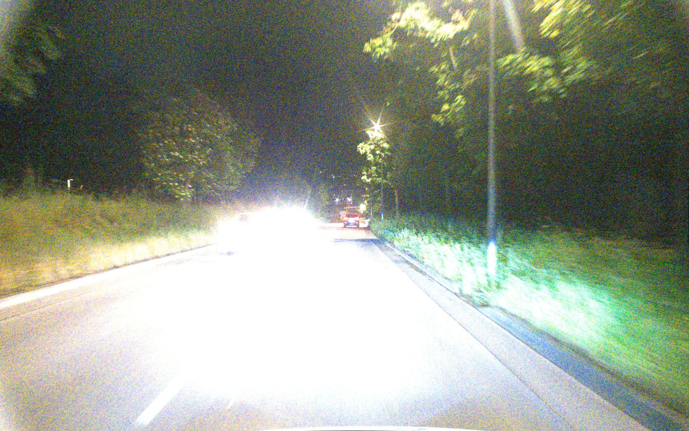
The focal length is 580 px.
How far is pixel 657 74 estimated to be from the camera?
8.65m

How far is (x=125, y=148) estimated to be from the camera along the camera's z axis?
179 ft

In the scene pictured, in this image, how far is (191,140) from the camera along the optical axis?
26890 mm

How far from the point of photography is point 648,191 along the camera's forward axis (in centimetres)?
2008

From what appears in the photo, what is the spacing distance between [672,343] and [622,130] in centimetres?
1671

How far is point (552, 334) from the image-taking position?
6.72 meters

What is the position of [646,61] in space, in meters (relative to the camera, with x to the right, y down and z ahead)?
(4.26, -2.05, 8.32)

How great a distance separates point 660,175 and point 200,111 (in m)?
19.6

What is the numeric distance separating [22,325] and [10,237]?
5.23 m

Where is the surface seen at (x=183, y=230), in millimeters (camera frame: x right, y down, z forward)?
(-6094, 652, 21202)

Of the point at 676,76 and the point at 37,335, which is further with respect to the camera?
the point at 676,76

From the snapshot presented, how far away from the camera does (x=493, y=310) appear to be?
8802 millimetres

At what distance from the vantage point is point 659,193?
19425 mm

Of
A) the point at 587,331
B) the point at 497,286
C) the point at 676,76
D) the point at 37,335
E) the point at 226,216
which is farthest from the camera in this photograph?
the point at 226,216

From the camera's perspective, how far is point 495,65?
38.5ft

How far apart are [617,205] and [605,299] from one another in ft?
59.2

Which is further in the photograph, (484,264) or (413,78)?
(413,78)

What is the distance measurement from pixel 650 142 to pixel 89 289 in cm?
2028

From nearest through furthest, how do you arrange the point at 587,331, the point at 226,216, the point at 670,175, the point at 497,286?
1. the point at 587,331
2. the point at 497,286
3. the point at 670,175
4. the point at 226,216

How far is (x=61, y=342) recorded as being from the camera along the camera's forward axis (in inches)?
273

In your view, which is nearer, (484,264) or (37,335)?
(37,335)

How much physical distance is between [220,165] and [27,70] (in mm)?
16641

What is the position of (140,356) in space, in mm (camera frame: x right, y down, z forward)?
(-2245, 1469, 6196)
